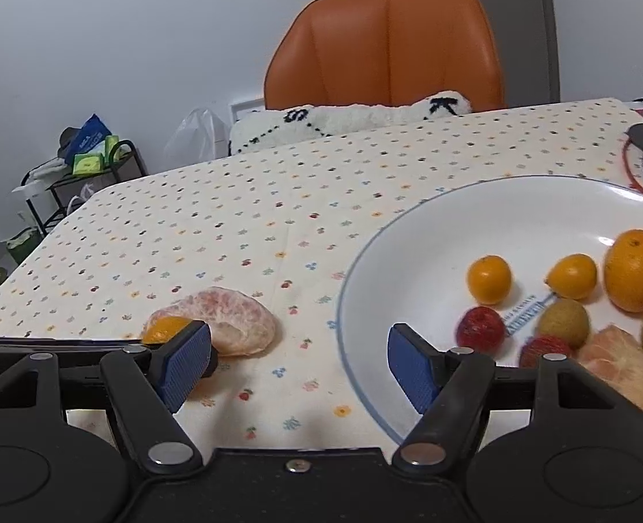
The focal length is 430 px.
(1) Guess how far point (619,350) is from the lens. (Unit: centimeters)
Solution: 14.8
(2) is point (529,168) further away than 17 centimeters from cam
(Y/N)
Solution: Y
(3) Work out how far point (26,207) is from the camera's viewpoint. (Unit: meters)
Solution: 1.802
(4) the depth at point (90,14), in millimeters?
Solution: 1426
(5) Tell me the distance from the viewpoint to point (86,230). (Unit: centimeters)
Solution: 43.3
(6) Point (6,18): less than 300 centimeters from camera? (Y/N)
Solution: Y
